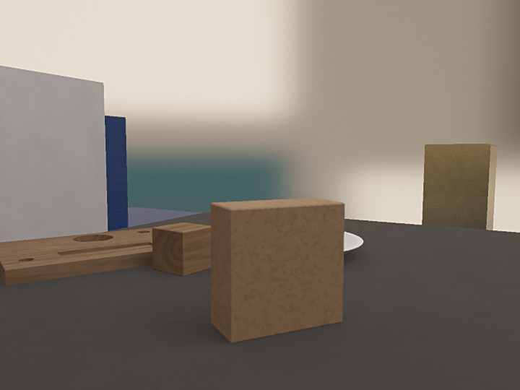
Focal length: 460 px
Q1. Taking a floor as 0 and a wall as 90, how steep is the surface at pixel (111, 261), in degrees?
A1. Approximately 90°.

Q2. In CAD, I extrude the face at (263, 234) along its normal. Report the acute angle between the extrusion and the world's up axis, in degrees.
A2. Approximately 90°.

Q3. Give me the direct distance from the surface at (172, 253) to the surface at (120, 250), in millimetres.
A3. Approximately 79 mm.

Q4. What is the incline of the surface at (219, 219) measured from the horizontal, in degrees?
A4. Approximately 90°.

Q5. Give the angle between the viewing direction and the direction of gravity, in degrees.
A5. Approximately 85°.

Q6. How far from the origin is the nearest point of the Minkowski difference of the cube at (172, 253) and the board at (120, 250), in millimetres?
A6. Approximately 6 mm.

